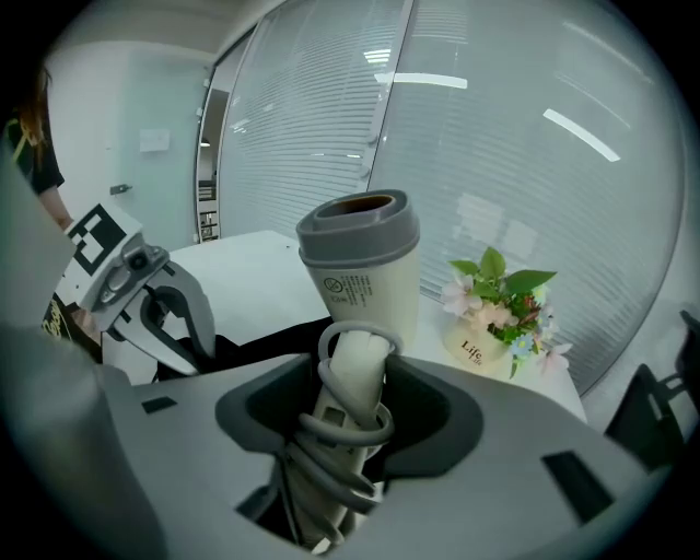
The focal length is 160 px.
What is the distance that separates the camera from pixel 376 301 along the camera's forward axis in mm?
84

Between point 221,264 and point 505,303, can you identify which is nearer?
point 505,303

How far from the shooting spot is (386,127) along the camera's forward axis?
0.361 m

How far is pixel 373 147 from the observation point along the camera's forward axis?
391mm

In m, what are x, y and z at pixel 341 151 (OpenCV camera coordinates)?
(-0.033, -0.387, 0.443)

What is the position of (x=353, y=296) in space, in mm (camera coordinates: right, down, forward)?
(1, 11, 83)

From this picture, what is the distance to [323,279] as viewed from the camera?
0.265 feet

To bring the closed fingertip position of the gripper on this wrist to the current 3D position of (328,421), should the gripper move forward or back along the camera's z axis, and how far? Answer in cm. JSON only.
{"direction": "back", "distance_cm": 4.1}

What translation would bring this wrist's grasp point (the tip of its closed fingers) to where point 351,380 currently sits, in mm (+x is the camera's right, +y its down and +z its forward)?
(7, 1, -29)

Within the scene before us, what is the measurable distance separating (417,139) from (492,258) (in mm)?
354

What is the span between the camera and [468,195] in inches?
13.04

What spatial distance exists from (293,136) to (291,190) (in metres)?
0.221

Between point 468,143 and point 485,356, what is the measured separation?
0.465 m

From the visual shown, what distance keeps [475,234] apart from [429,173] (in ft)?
0.635

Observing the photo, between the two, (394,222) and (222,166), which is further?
(222,166)

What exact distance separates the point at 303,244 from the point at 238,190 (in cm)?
104.0

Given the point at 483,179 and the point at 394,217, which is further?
the point at 483,179

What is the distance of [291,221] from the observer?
0.630m

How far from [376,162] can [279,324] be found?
46.9 cm

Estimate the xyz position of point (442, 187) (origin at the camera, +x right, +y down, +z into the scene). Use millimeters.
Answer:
(226, -221, 356)

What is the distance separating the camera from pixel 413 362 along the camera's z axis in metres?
0.078

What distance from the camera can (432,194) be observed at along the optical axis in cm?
37.4

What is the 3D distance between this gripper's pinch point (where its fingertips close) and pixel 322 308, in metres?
0.215

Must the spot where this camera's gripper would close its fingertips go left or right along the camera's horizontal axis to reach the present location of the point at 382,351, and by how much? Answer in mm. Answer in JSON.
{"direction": "right", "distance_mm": 24}

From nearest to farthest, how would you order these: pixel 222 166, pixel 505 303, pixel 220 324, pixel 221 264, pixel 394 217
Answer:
pixel 394 217 < pixel 505 303 < pixel 220 324 < pixel 221 264 < pixel 222 166

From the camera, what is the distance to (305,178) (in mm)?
537

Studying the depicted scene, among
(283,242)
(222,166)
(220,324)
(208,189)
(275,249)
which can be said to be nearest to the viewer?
(220,324)
